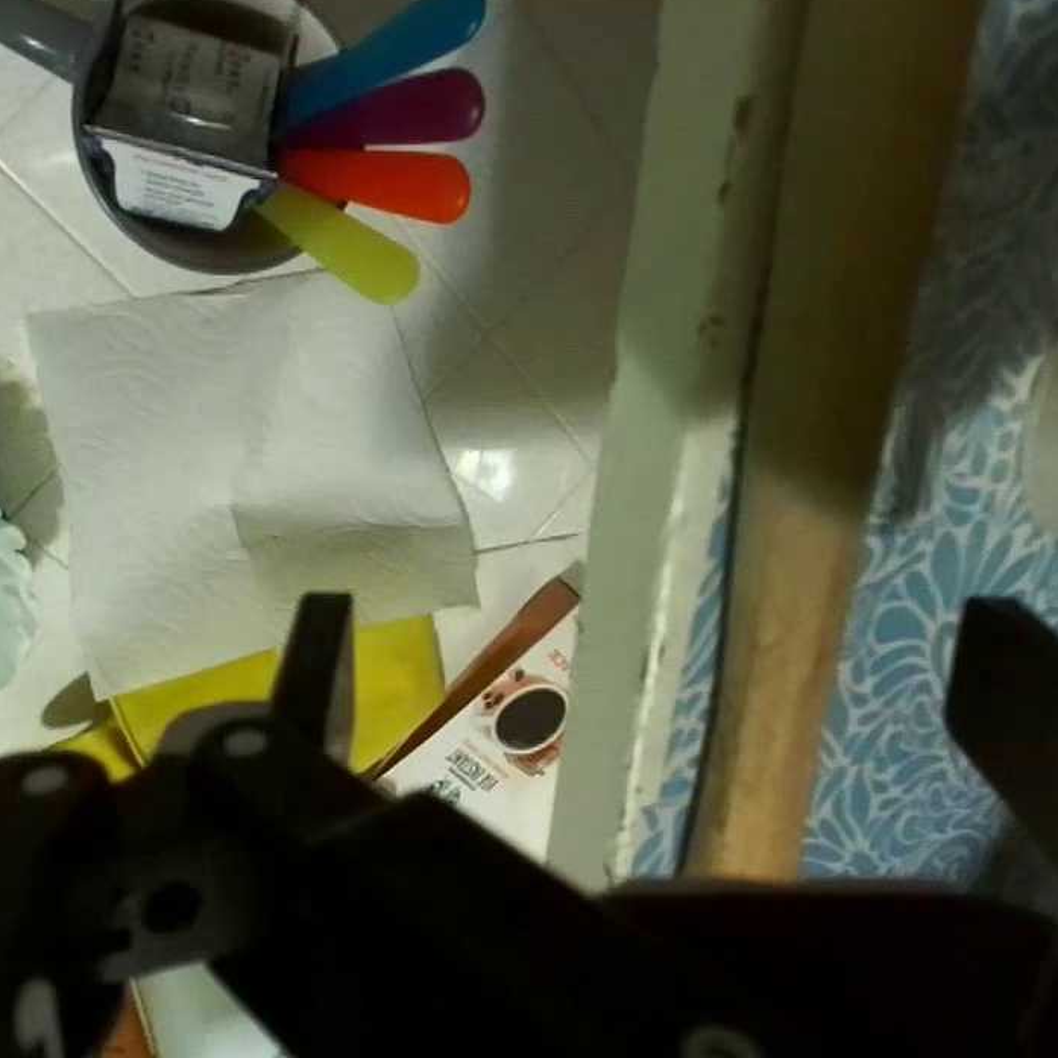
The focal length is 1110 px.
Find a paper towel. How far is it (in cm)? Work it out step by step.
Location: (260, 491)
Edge pixels: (67, 506), (423, 415)
Span in the image = sqrt((423 - 67)**2 + (506 - 415)**2) = 367 px
Physical span ~ 17.5 cm
Distance = focal length * physical span / span in the image = 1110 * 17.5 / 367 = 52.9 cm
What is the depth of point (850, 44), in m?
0.137
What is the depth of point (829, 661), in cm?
16.6
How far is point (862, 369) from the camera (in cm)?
15.0
